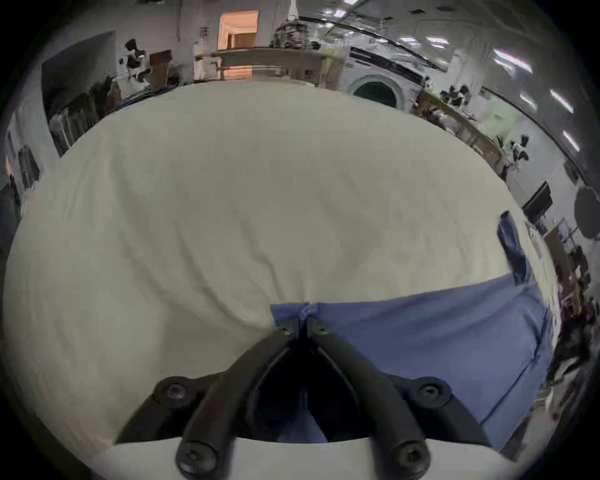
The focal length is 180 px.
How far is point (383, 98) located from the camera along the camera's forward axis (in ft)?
2.997
